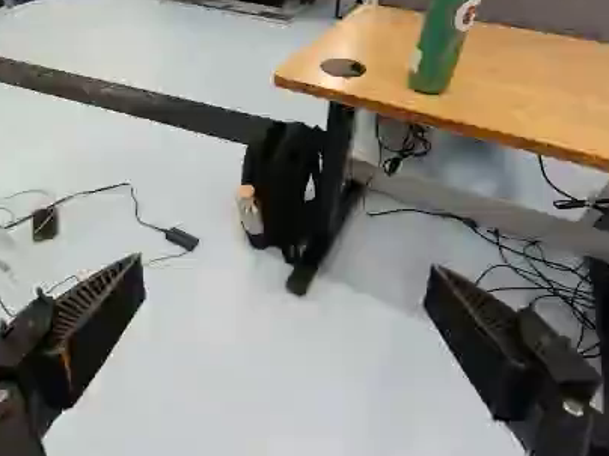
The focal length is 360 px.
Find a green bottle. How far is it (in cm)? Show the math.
Position in the image: (446, 24)
Opposite edges: (427, 15), (469, 27)
Size in the image = sqrt((469 - 427)^2 + (27 - 15)^2) = 44 px
Actual size ≈ 6.9 cm
Distance = focal length * actual size / size in the image = 360 * 6.9 / 44 = 56.5 cm
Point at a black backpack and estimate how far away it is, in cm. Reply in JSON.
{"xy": [279, 185], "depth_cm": 107.1}
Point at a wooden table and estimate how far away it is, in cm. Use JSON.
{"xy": [602, 91], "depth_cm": 68.6}
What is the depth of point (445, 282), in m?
0.162
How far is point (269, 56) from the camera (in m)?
2.480
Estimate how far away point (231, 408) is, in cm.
87.3
